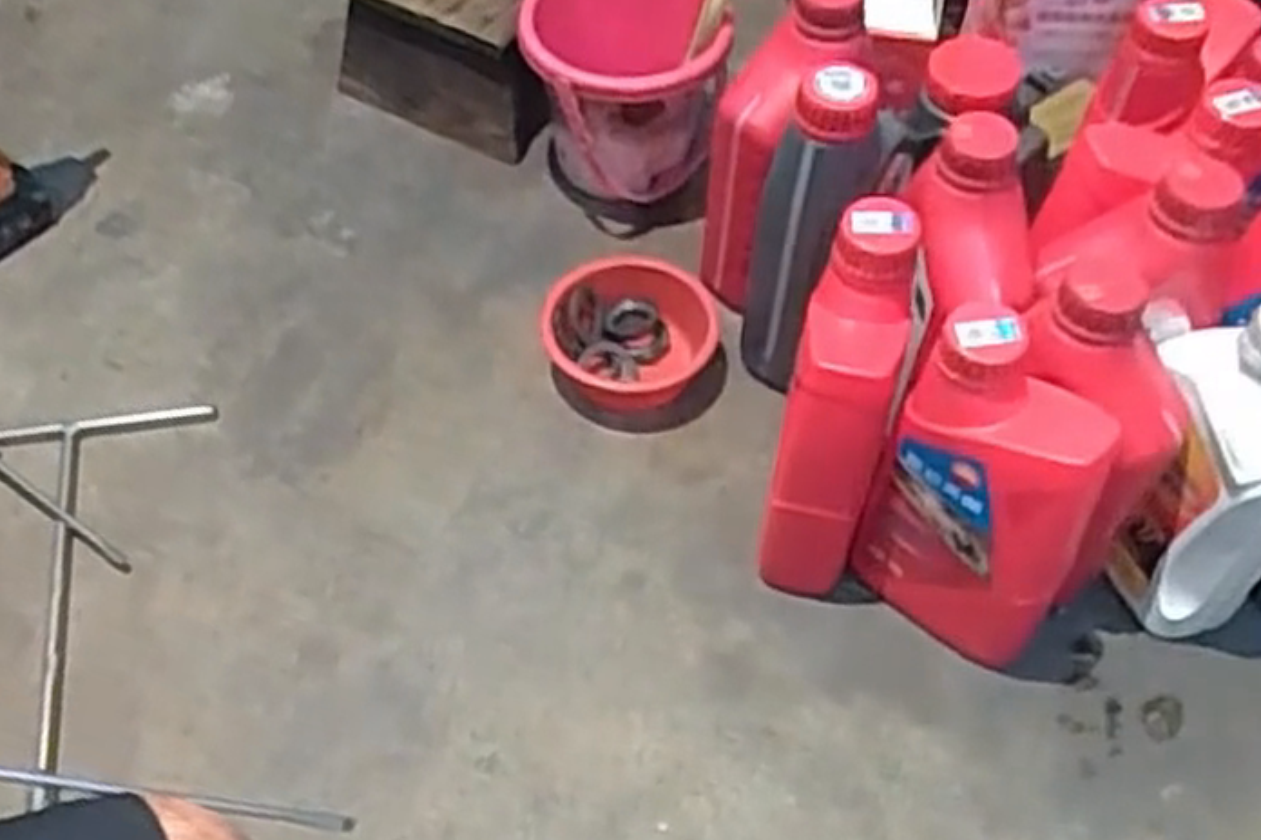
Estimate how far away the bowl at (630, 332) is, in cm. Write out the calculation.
Endpoints: (540, 339), (723, 339)
True size: about 12.5 cm
Size in pixels = 723 - 540 = 183 px
Focal length: about 1300 px
Depth = focal length * true size / size in pixels = 1300 * 12.5 / 183 = 88.8 cm
